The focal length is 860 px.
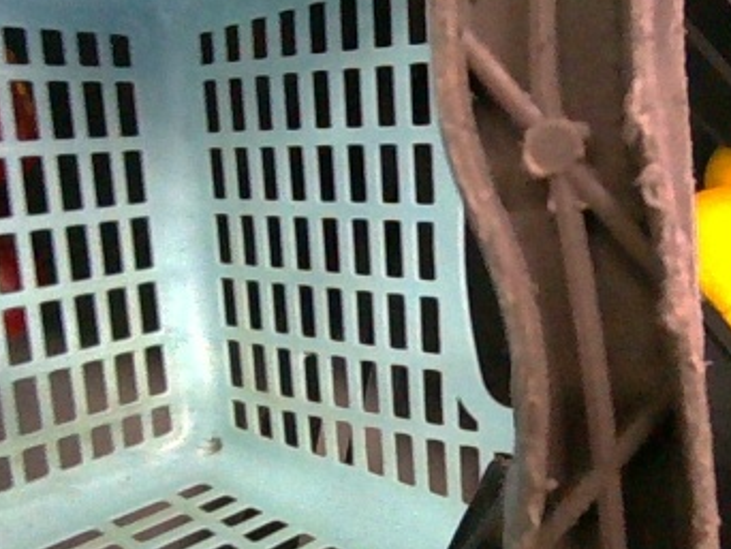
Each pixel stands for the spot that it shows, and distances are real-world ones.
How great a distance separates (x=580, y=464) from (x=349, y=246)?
9.84 inches

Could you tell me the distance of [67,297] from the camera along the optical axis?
0.341 metres

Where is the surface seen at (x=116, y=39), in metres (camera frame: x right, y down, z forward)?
(-0.094, -0.090, 0.345)

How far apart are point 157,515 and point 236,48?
19.8 centimetres

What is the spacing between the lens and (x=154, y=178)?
1.183 ft

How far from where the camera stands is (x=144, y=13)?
34.3 cm

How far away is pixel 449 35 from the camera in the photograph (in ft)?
0.224

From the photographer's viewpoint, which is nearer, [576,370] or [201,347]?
[576,370]

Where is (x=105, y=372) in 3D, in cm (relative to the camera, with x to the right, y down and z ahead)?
(-10.4, 4.0, 35.9)

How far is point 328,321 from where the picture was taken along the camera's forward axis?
335 millimetres

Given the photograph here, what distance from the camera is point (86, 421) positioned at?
0.355 meters

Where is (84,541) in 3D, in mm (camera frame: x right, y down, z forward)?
(-108, 104, 343)

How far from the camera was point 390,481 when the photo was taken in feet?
1.085

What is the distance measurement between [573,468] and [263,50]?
33.3cm

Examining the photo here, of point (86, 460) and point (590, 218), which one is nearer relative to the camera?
point (590, 218)

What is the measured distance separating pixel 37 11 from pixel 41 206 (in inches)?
2.72

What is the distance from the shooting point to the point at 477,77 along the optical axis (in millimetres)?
70

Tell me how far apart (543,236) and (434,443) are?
0.828 ft

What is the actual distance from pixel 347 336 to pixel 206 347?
82 mm

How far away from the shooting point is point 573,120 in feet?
0.226

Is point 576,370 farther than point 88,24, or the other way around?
point 88,24
